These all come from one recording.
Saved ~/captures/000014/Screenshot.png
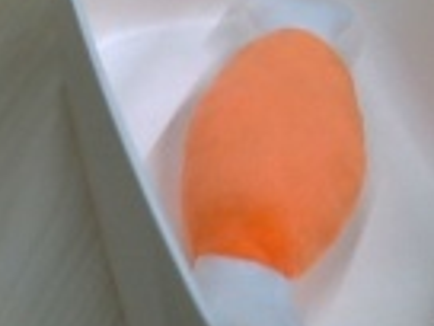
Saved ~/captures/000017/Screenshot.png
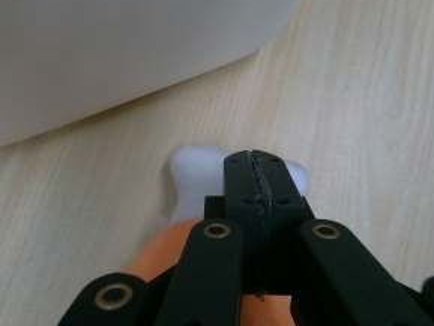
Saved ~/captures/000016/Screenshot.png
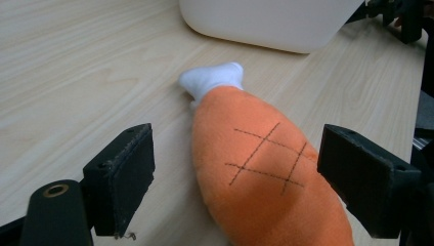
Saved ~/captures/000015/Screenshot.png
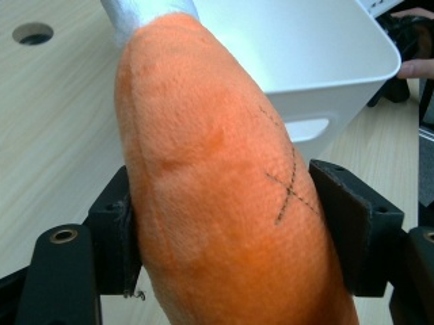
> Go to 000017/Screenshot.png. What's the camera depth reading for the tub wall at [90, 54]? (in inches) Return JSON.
{"value_in": 3.8}
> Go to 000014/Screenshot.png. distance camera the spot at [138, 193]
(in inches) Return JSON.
{"value_in": 6.1}
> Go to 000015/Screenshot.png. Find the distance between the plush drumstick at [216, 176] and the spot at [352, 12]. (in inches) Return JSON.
{"value_in": 10.0}
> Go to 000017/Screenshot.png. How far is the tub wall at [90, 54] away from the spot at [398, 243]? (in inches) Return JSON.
{"value_in": 5.5}
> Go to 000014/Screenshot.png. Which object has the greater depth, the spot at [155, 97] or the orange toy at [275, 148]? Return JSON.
{"value": "spot at [155, 97]"}
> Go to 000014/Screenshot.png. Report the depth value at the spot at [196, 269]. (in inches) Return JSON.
{"value_in": 10.4}
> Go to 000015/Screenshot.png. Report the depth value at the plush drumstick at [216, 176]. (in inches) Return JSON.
{"value_in": 2.7}
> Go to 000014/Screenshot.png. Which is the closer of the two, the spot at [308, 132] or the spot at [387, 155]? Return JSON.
{"value": "spot at [308, 132]"}
